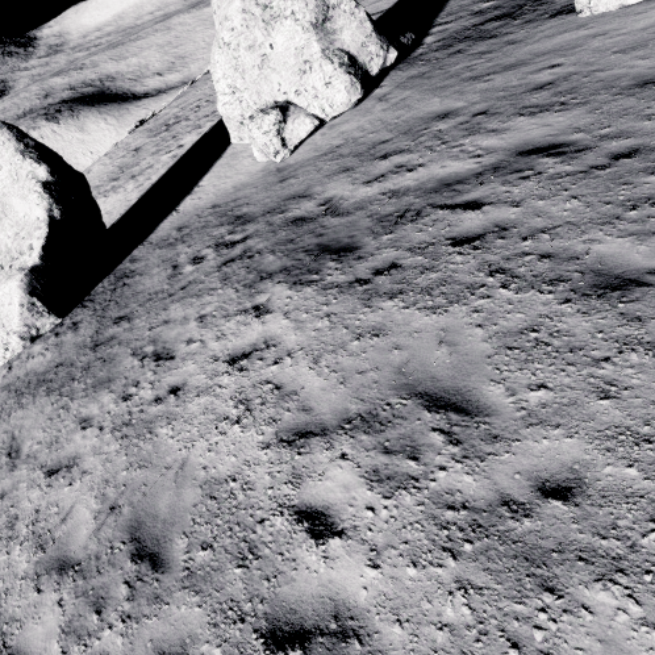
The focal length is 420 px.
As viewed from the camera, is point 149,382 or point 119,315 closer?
point 149,382

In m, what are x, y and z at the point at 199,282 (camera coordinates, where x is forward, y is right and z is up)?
(10.38, -3.24, 1.13)

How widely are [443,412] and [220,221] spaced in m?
10.7

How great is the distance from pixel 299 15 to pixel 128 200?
15.4 m

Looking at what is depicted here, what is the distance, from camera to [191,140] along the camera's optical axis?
27277mm

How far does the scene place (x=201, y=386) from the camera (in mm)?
7003

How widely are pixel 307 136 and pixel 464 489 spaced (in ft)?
49.2

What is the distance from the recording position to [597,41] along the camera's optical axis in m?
10.8

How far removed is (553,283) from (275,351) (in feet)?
13.0

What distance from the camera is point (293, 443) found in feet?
17.3

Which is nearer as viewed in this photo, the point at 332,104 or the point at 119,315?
the point at 119,315

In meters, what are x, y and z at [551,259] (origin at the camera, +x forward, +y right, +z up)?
(5.95, 3.00, 0.91)

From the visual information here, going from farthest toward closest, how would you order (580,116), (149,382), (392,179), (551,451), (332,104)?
1. (332,104)
2. (392,179)
3. (580,116)
4. (149,382)
5. (551,451)

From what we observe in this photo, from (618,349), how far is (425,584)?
3143 mm

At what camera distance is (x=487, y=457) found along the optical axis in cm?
429

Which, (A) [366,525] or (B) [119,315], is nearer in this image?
(A) [366,525]

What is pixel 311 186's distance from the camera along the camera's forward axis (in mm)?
11820

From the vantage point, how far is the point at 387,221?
8.29 m

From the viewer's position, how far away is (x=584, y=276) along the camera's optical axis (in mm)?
5534

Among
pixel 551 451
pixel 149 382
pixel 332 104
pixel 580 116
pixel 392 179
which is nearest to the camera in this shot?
pixel 551 451

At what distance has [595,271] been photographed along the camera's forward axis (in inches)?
218

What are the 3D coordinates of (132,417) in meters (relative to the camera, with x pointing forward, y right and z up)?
(7.39, -3.58, -1.65)

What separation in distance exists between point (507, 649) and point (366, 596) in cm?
115
